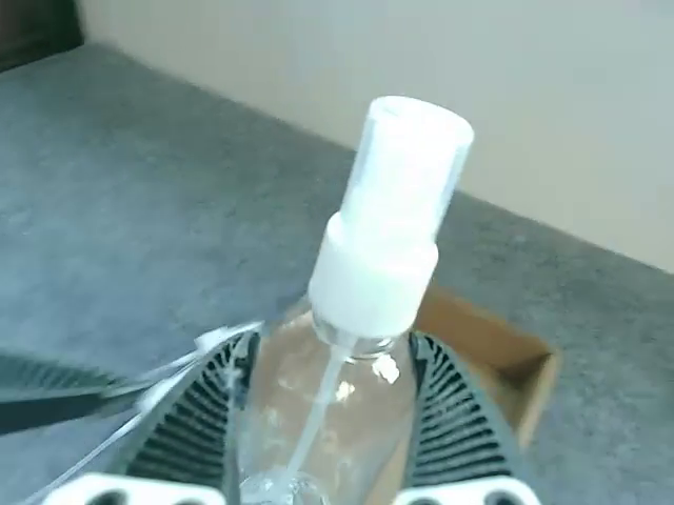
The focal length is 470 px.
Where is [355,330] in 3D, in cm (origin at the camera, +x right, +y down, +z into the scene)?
(0.1, 1.7, 10.4)

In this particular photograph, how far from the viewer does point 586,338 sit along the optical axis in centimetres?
35.0

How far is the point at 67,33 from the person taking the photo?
2.086 ft

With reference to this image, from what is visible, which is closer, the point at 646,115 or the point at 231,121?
the point at 646,115

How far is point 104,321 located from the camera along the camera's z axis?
33.4cm

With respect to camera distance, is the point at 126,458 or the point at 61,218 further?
the point at 61,218

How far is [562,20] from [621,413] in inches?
10.92

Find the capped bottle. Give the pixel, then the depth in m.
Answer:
[317, 422], 0.106 m

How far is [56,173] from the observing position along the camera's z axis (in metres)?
0.447

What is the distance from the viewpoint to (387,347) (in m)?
0.109

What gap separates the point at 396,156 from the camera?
8.8 centimetres

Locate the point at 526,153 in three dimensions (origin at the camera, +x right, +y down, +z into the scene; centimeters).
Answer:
(15.4, -8.7, 41.5)

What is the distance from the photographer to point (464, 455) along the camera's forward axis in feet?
0.274

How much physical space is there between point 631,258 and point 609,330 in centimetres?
9.4

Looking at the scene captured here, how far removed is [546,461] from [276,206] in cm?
28.9

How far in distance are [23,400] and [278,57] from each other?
1.427 ft

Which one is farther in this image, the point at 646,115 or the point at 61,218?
the point at 61,218

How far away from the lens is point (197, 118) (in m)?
0.530
